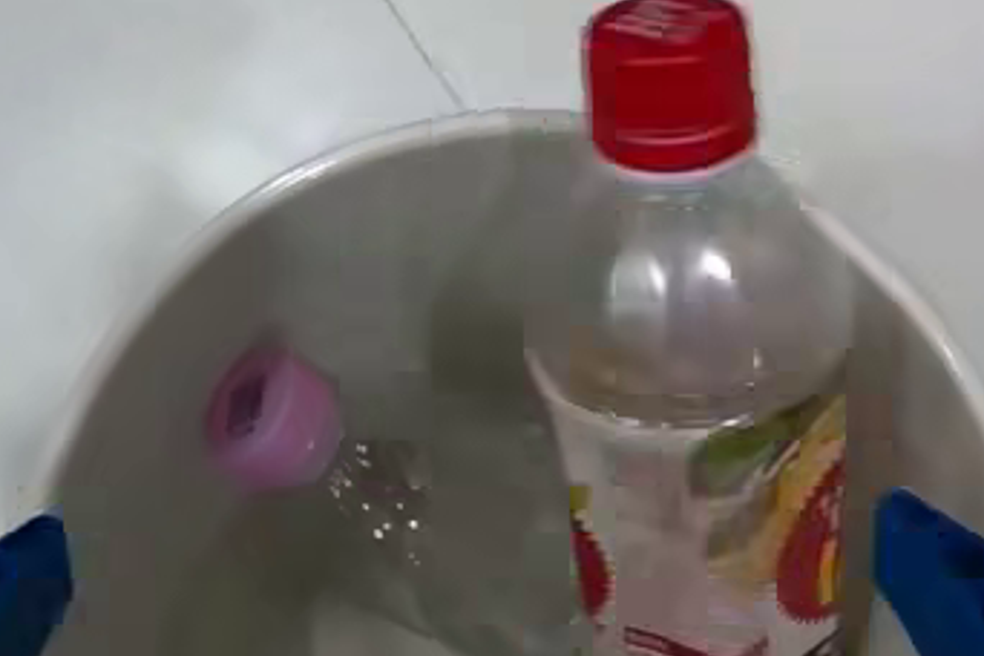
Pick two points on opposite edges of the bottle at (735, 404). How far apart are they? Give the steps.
Actual span: about 6.1 cm
Opposite edges: (547, 398), (844, 409)
Span in the image = sqrt((844 - 547)^2 + (409 - 398)^2) = 297 px
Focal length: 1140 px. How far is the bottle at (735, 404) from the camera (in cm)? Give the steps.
Depth = focal length * actual span / span in the image = 1140 * 6.1 / 297 = 23.4 cm
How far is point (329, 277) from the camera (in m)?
0.287
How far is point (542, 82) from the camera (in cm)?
52.5
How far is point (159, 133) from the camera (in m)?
0.513
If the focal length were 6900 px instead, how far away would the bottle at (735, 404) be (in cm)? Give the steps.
Depth = focal length * actual span / span in the image = 6900 * 6.1 / 297 = 141.7 cm
